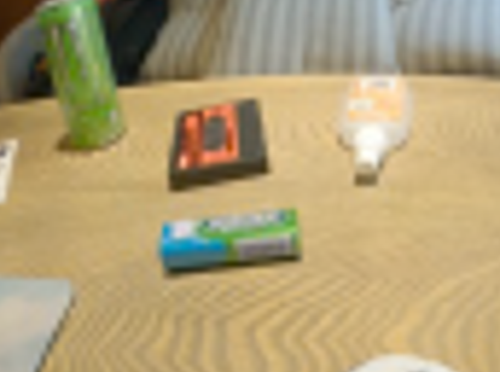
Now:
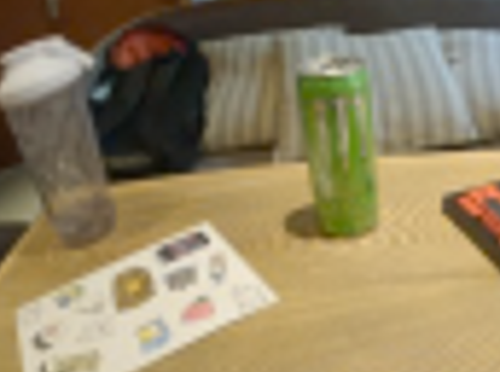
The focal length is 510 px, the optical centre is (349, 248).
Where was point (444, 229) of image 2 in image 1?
[161, 144]
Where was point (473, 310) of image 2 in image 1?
[115, 219]
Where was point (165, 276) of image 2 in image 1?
out of view
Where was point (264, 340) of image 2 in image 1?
out of view
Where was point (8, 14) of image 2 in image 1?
out of view
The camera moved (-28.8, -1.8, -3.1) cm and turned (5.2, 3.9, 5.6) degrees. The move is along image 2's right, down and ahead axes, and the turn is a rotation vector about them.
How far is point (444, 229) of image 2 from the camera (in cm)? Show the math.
Same point in image 1: (161, 144)
Lens distortion: too large to triangulate
Estimated depth: about 45.5 cm
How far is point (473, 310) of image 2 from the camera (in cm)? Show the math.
Same point in image 1: (115, 219)
Lens distortion: too large to triangulate
Estimated depth: about 36.7 cm
